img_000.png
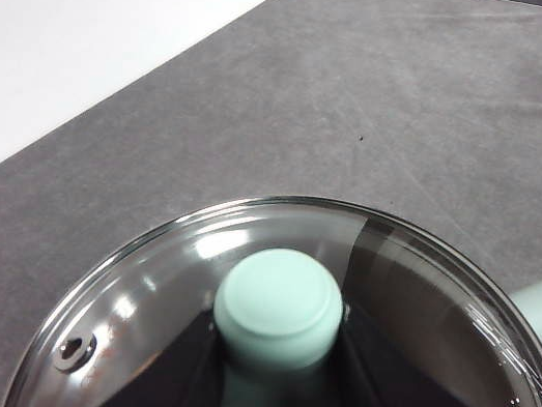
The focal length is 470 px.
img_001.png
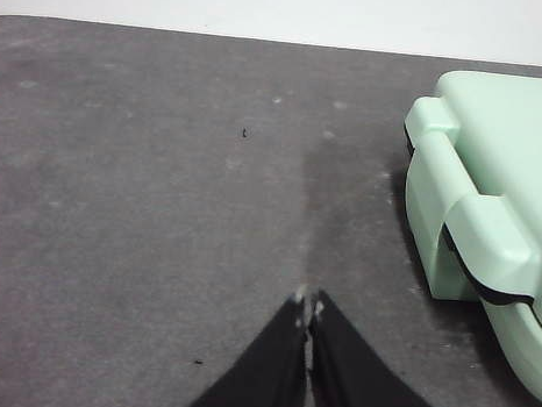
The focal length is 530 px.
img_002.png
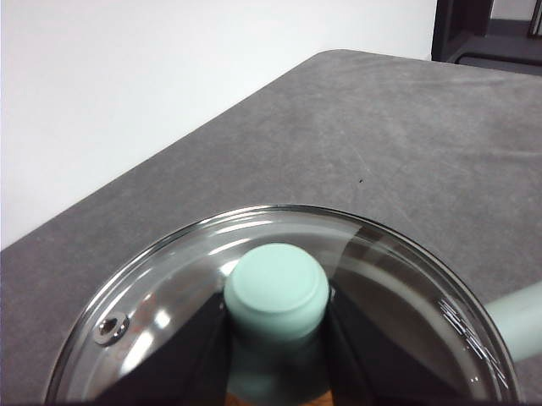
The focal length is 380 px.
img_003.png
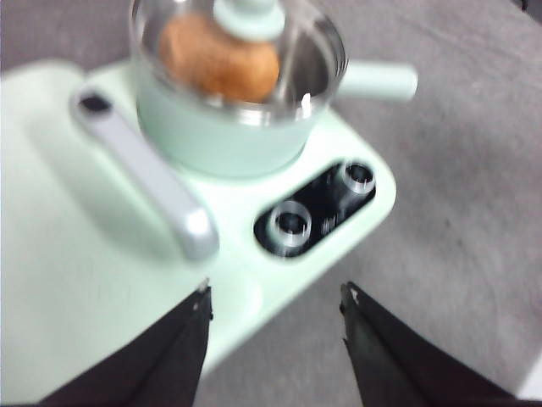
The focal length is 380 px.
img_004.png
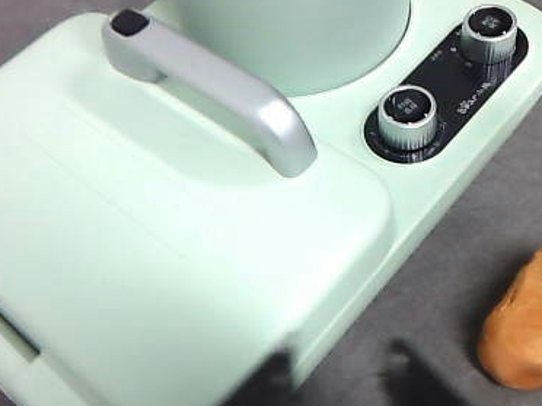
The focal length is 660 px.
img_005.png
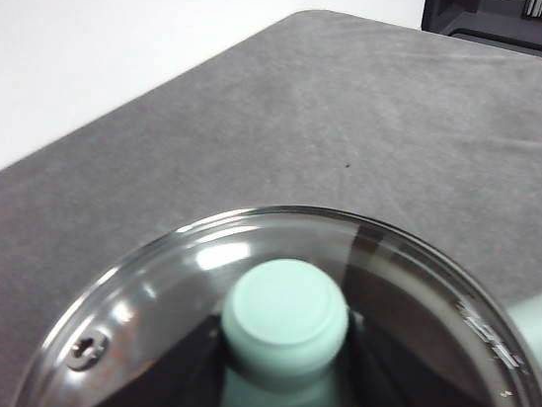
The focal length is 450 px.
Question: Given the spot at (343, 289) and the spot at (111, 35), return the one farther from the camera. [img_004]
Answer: The spot at (111, 35).

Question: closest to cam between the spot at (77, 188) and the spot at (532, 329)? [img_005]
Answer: The spot at (532, 329).

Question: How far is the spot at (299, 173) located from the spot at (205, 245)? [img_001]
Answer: 11.3cm.

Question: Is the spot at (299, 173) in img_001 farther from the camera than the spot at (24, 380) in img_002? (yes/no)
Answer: Yes.

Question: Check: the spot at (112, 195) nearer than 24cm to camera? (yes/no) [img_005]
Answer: No.

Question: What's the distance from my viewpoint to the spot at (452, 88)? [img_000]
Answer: 49.8cm.

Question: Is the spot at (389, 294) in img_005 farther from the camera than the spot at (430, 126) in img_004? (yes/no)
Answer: No.

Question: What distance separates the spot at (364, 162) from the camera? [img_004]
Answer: 36.6cm.

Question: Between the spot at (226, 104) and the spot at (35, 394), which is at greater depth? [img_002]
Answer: The spot at (226, 104).

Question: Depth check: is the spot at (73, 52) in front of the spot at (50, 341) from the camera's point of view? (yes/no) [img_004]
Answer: No.

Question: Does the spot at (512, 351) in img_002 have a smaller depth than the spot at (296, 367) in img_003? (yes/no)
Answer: Yes.

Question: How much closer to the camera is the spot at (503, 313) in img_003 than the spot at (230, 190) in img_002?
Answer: 8.4cm.

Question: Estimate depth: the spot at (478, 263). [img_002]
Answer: 34.7cm.

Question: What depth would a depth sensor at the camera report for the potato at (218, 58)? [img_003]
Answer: 27.6cm.

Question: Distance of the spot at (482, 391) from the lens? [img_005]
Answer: 14.2cm.

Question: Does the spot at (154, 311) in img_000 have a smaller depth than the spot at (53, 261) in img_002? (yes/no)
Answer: Yes.

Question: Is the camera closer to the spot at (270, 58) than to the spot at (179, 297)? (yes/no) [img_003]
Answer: No.

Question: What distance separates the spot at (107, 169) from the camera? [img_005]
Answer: 46.1cm.

